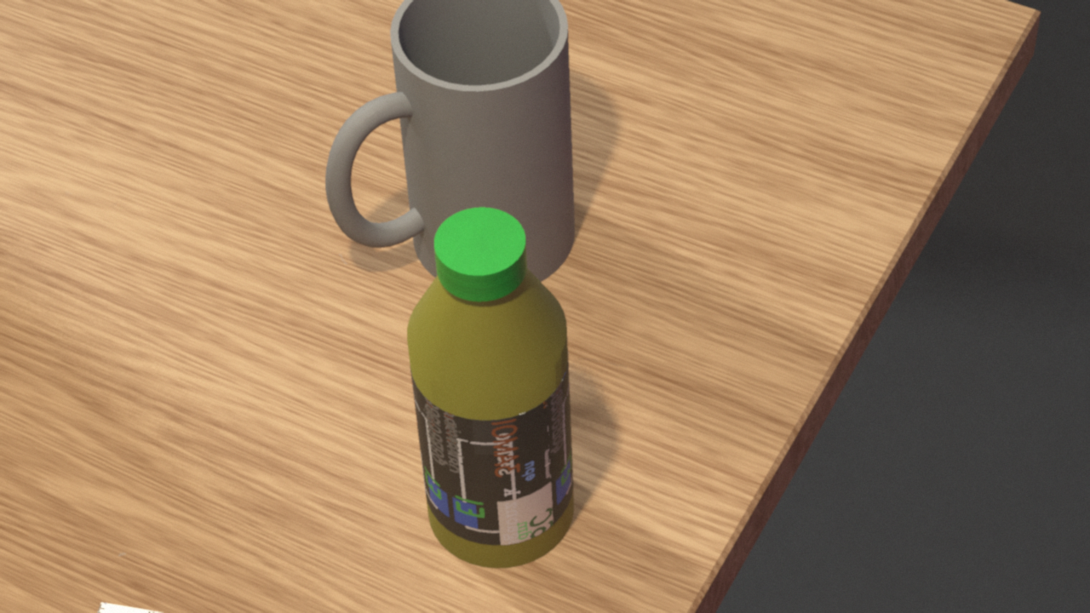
The 3D distance between the bottle located at (491, 396) and the mug located at (472, 126) comes to 13.3 cm.
The spot at pixel (668, 579) has a depth from the camera of 86.6 cm.
The direct distance between the spot at pixel (550, 265) and the spot at pixel (668, 579) works out to 15.5 cm.
From the look of it, the spot at pixel (521, 169) is 90.7 cm from the camera.
In terms of distance to the camera, between the spot at pixel (550, 265) and the bottle located at (491, 396) the larger belongs to the spot at pixel (550, 265).
